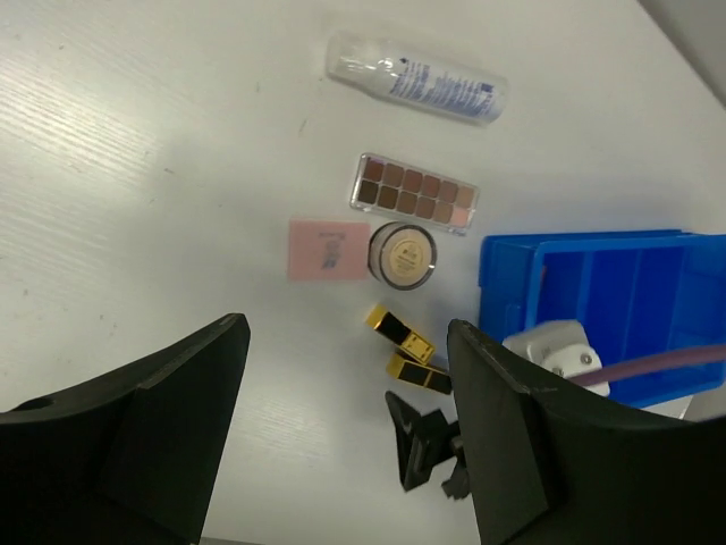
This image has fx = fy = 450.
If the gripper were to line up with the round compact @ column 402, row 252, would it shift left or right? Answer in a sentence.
Pretty sure it's right.

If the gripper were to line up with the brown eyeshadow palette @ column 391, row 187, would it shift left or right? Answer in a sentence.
Pretty sure it's right.

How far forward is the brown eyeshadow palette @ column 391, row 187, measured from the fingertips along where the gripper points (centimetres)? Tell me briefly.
Roughly 24 centimetres ahead of the tips.

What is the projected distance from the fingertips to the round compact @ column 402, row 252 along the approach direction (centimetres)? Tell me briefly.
19 centimetres from the fingertips.

